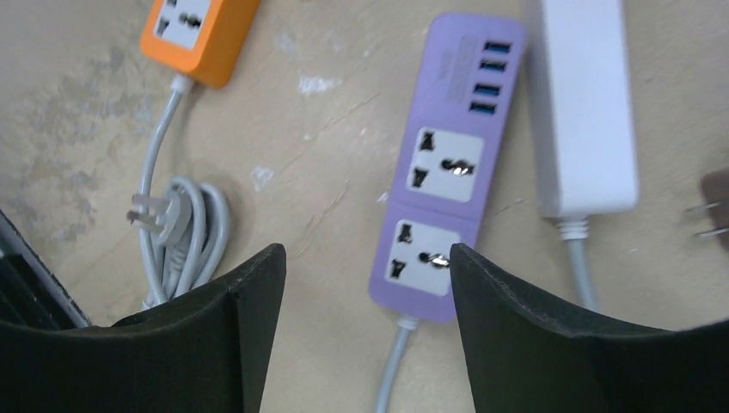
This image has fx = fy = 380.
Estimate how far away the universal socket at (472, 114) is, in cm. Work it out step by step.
Actual size ≈ 4.9 cm
Endpoints: (412, 100), (505, 123)
Size in pixels = √((505 - 412)² + (123 - 100)²) = 96 px
Distance = focal length × actual size / size in pixels = 380 × 4.9 / 96 = 19.4 cm
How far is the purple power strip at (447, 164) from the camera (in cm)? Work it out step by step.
Actual size ≈ 4.8 cm
Endpoints: (399, 153), (491, 175)
Size in pixels = √((491 - 399)² + (175 - 153)²) = 95 px
Distance = focal length × actual size / size in pixels = 380 × 4.8 / 95 = 19.2 cm
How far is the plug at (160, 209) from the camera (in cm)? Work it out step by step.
Actual size ≈ 2.9 cm
Endpoints: (150, 232), (170, 190)
Size in pixels = √((170 - 150)² + (232 - 190)²) = 47 px
Distance = focal length × actual size / size in pixels = 380 × 2.9 / 47 = 23.4 cm
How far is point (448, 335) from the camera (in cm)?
22.0
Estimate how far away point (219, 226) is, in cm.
23.6
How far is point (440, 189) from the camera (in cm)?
19.2
